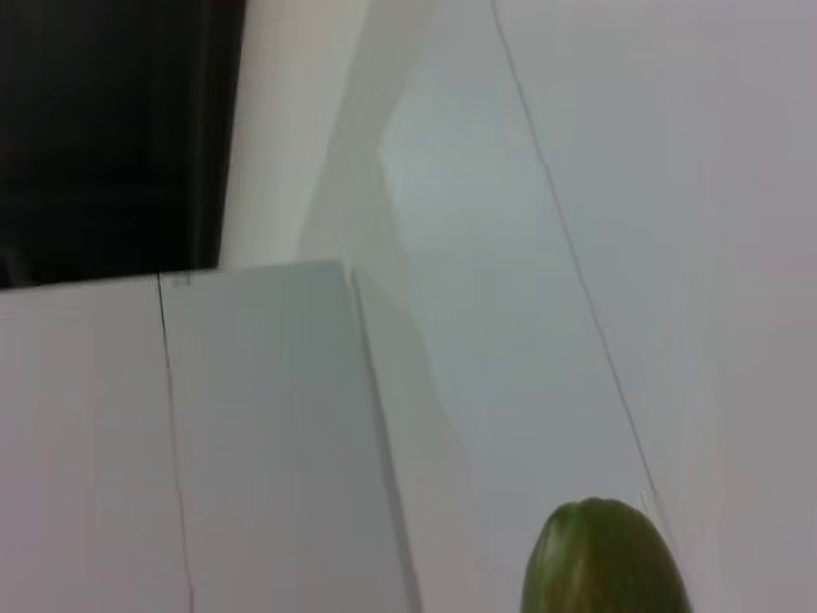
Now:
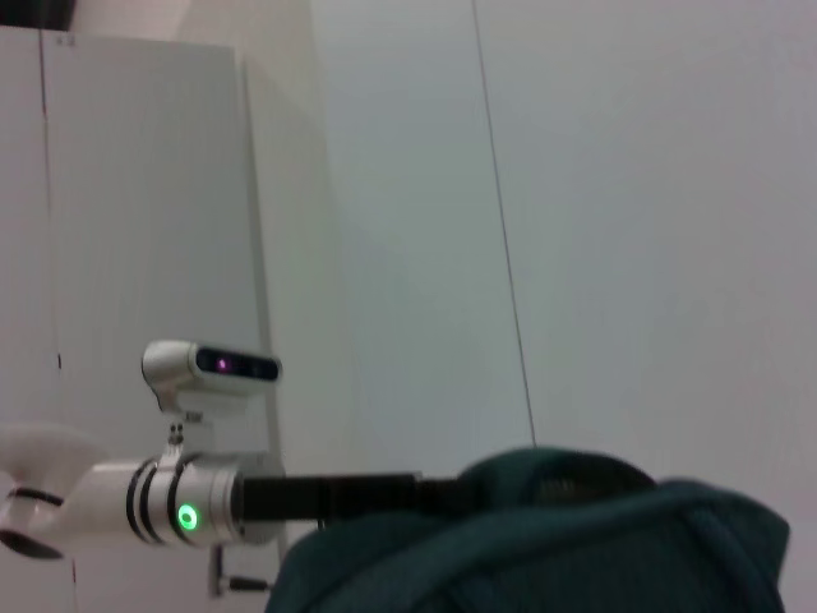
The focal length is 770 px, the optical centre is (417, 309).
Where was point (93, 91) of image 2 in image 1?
[210, 325]
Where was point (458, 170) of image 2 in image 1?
[572, 374]
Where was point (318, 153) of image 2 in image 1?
[426, 360]
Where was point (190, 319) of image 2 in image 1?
[320, 552]
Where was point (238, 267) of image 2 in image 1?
[365, 485]
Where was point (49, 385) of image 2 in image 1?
out of view
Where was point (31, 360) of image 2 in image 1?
out of view
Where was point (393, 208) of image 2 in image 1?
[508, 419]
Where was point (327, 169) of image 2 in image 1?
[437, 376]
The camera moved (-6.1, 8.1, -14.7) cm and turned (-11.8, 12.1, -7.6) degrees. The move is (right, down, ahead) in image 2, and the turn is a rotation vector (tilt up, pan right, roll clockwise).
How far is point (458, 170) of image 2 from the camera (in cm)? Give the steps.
Same point in image 1: (572, 374)
Lens distortion: small
With the camera's turn undone = (572, 374) rotated by (11.8, -12.1, 7.6) degrees = (408, 224)
Disparity in y = 224 - 170 = 54 px
Pixels from centre = 224 - 309 = -85 px
Depth = (focal length × move down - pixels from centre × move ahead) / disparity = (770 × 8.1 - (-85) × (-14.7)) / 54 = (6237 - 1249.5) / 54 = 4987.5 / 54 = 92.4 cm
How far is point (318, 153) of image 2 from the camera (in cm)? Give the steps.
Same point in image 1: (426, 360)
Lens distortion: small
With the camera's turn undone = (426, 360) rotated by (11.8, -12.1, 7.6) degrees = (264, 190)
Disparity in x = 264 - 318 = -54 px
Pixels from centre = 264 - 417 = -153 px
Depth = (focal length × move right - pixels from centre × move ahead) / disparity = (770 × (-6.1) - (-153) × (-14.7)) / (-54) = (-4697 - 2249.1) / (-54) = -6946.1 / (-54) = 128.6 cm
